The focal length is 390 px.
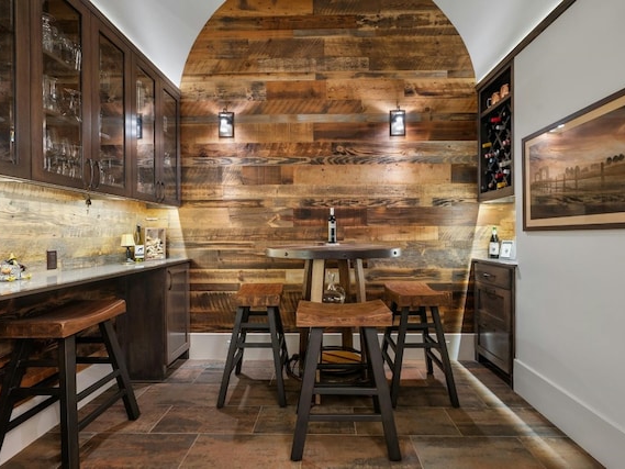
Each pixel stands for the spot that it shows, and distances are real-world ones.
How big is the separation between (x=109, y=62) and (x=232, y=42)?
1.32 metres

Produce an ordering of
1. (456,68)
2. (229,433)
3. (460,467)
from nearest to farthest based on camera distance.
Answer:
(460,467) → (229,433) → (456,68)

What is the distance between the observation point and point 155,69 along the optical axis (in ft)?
10.1

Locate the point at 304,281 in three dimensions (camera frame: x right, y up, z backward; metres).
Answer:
(-0.05, -0.33, -2.73)

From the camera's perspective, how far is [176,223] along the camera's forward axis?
357 centimetres

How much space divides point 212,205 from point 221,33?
155cm

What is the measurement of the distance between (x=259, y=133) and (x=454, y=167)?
5.82 ft

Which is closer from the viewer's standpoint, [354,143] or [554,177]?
[554,177]

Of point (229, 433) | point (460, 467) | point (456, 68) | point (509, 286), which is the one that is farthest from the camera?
point (456, 68)

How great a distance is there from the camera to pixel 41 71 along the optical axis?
6.08 feet

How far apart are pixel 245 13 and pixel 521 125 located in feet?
8.24

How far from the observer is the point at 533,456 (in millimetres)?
1960

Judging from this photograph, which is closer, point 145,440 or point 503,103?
point 145,440

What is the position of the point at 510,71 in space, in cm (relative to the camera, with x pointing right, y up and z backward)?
(149, 123, -290)

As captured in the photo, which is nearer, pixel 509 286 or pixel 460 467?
pixel 460 467

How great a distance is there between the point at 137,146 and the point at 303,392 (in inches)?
80.8

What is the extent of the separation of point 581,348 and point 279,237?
2339mm

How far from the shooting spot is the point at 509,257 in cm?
316

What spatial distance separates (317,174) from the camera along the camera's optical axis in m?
3.49

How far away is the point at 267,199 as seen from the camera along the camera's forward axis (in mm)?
3514

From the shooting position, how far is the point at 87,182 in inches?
87.1

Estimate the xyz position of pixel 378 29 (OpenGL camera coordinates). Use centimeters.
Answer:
(59, 182, -344)

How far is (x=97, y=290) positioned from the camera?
9.14 feet
